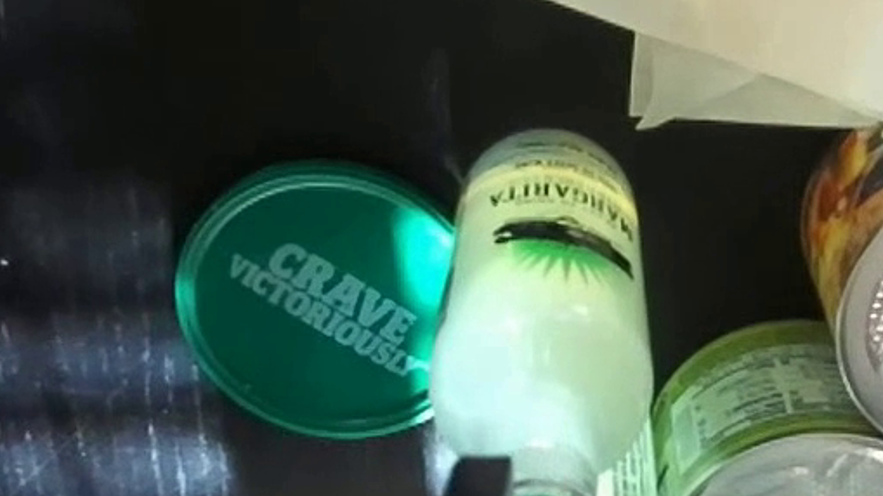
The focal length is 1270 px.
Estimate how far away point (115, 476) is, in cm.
40.1
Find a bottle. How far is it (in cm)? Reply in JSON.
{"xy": [542, 363], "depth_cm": 25.2}
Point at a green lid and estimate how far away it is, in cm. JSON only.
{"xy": [318, 250], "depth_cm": 35.5}
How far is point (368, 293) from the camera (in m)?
0.362
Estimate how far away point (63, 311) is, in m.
0.370
